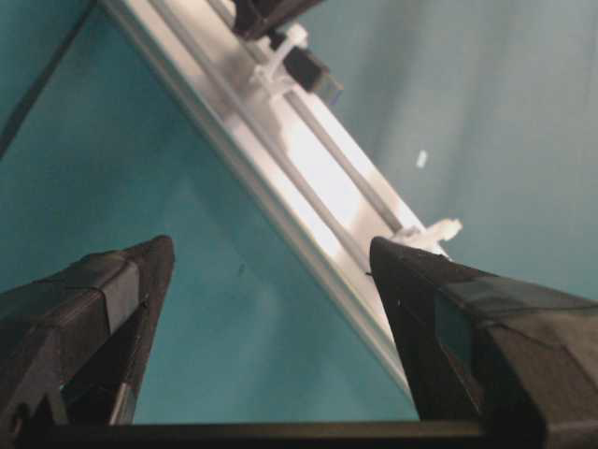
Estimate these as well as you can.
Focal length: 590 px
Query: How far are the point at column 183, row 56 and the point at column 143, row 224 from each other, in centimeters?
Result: 9 cm
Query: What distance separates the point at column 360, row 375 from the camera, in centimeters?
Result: 31 cm
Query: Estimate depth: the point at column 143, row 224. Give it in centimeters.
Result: 31 cm
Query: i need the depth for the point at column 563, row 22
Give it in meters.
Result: 0.46 m
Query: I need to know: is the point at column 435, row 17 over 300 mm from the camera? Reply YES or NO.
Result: YES
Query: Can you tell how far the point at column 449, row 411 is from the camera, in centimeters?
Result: 12 cm
